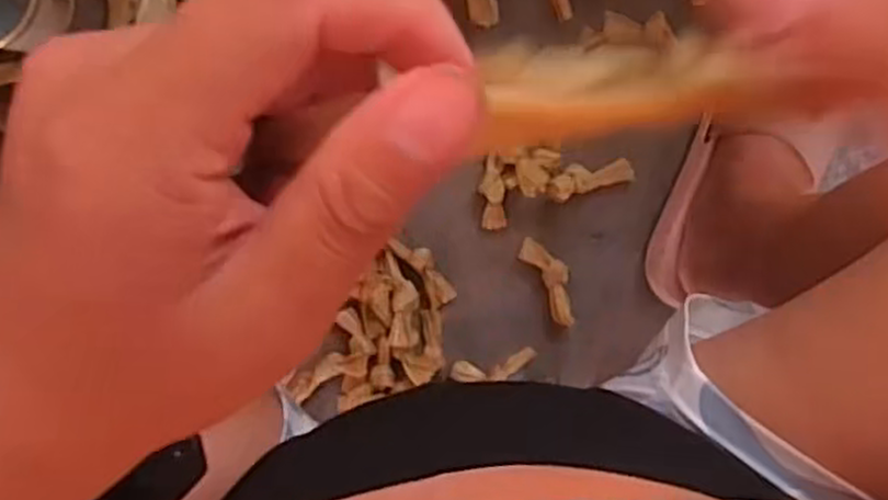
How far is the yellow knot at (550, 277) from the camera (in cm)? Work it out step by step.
Edge pixels: (525, 237), (573, 325)
True size ≈ 8.5 cm
Size in the image = √((573 - 525)² + (325 - 237)²) = 100 px
Focal length ≈ 840 px
Depth = focal length · true size / size in the image = 840 · 8.5 / 100 = 71.4 cm
